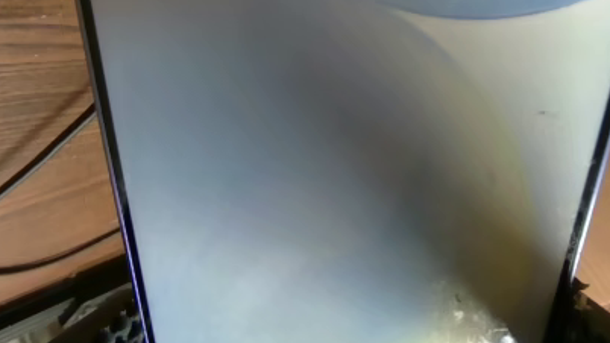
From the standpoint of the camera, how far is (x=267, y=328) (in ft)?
0.298

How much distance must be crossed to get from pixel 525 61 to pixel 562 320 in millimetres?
47

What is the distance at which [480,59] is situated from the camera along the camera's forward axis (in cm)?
6.6

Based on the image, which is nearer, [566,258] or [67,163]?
[566,258]

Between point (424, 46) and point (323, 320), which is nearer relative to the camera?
point (424, 46)

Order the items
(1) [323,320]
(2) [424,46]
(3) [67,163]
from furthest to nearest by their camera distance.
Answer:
(3) [67,163] > (1) [323,320] > (2) [424,46]

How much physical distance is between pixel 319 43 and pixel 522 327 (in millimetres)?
61

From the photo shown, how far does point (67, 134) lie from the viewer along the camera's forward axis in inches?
9.16

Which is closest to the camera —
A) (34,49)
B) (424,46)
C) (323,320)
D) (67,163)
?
(424,46)

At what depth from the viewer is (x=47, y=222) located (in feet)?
1.032

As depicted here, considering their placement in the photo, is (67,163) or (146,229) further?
(67,163)

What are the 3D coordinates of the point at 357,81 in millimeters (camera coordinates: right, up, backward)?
(7, 13, -69)

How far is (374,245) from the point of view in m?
0.081

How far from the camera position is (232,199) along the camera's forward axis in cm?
7.9

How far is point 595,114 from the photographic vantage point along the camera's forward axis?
0.068 metres

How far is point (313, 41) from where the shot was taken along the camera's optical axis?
67 mm

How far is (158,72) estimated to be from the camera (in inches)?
2.77

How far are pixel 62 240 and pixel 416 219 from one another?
34.4 cm

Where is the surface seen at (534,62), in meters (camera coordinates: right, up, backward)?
(0.031, 0.015, -0.065)

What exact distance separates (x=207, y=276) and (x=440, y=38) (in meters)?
0.054

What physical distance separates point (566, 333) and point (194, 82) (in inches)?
2.90

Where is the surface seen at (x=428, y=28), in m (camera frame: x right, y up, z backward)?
(0.017, 0.019, -0.064)
